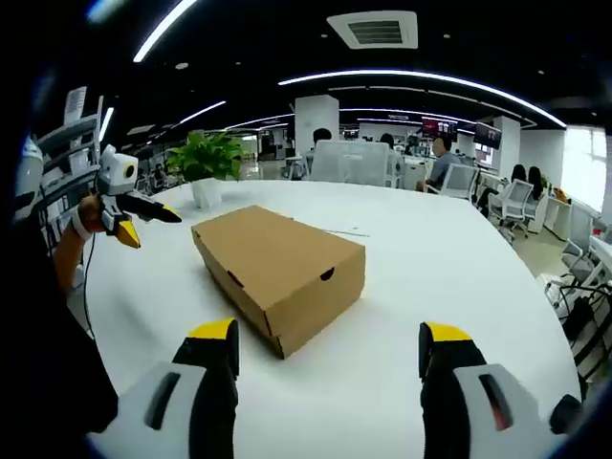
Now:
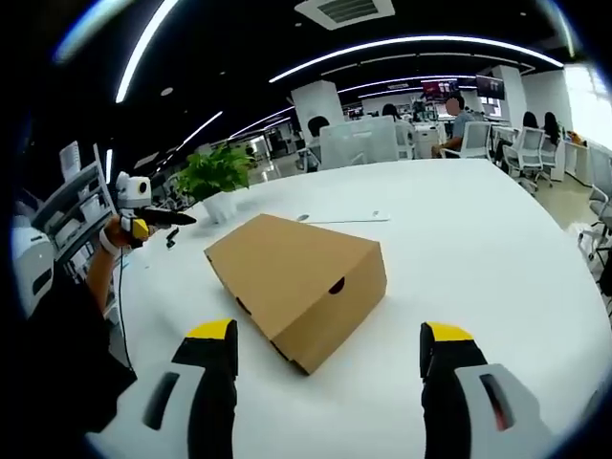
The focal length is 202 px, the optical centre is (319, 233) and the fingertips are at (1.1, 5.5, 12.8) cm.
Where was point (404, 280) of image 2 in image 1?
[378, 288]
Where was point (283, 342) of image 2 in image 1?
[272, 317]
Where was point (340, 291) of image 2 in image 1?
[328, 280]
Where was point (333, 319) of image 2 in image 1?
[317, 305]
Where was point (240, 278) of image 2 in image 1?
[232, 255]
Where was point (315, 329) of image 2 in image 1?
[301, 310]
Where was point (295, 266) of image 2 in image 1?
[288, 252]
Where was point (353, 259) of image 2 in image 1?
[342, 255]
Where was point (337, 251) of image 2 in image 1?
[327, 248]
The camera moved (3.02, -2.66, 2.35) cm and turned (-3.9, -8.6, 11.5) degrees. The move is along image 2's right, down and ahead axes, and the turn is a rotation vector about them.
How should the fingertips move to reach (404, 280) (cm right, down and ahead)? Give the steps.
Match in image 1: (378, 288)
Lens distortion: too large to triangulate
Depth by eye ≈ 27.5 cm
Right of the camera ≈ 12.5 cm
Down from the camera ≈ 7.0 cm
Offset = (right, down, depth) - fingertips = (12.5, 7.0, 27.5) - (1.1, 5.5, 12.8) = (11.4, 1.5, 14.7) cm
Between the fingers? no
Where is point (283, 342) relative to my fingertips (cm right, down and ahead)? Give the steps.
Match in image 1: (272, 317)
Lens distortion: too large to triangulate
Depth by eye ≈ 15.3 cm
Right of the camera ≈ -3.1 cm
Down from the camera ≈ 9.4 cm
Offset = (right, down, depth) - fingertips = (-3.1, 9.4, 15.3) - (1.1, 5.5, 12.8) = (-4.2, 3.9, 2.5) cm
Between the fingers? no
